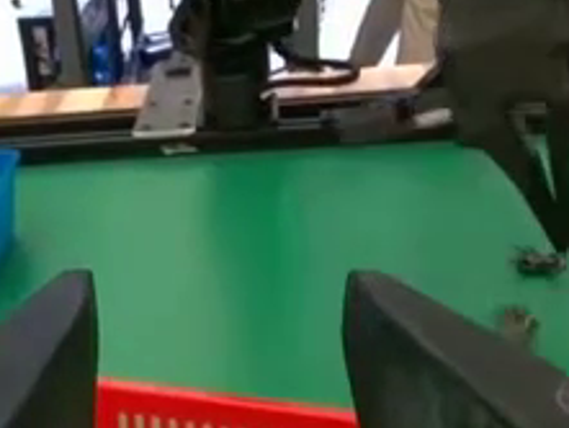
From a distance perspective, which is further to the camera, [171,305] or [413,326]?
[171,305]

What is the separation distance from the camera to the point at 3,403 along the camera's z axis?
0.223ft

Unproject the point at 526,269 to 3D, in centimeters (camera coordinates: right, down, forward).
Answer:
(13.3, 3.0, 50.2)

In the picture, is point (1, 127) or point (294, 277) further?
point (1, 127)

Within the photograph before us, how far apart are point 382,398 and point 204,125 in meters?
0.587

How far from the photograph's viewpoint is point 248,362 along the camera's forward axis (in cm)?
43.5

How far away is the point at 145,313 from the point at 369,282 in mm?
387

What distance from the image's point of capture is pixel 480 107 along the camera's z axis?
41.8 cm

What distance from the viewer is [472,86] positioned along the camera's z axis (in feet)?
1.360

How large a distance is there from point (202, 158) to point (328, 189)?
11.4 centimetres

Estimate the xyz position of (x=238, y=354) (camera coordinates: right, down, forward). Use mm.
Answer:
(-26, 73, 442)

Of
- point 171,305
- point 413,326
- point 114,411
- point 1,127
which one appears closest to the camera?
point 413,326

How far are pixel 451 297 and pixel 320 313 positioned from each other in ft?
0.238

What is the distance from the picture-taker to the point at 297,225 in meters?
0.565

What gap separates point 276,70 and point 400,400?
61.6cm

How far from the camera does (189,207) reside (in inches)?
23.38

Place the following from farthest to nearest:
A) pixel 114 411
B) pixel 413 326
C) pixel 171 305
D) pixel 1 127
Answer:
pixel 1 127
pixel 171 305
pixel 114 411
pixel 413 326

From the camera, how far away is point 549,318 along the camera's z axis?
1.521ft

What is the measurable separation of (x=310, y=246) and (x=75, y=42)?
1532 millimetres

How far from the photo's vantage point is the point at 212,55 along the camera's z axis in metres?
0.642

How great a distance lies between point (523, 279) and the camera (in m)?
0.497

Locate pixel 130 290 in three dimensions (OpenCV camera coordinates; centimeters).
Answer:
(-9.4, 4.6, 49.8)
